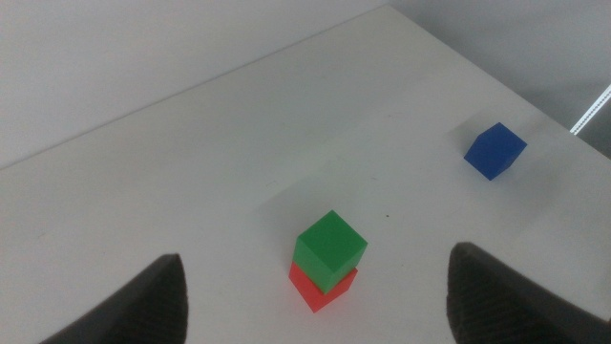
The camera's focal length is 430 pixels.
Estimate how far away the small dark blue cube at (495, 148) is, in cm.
58.5
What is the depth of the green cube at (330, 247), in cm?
43.7
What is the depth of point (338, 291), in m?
0.464
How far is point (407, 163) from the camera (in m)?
0.621
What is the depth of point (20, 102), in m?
0.493
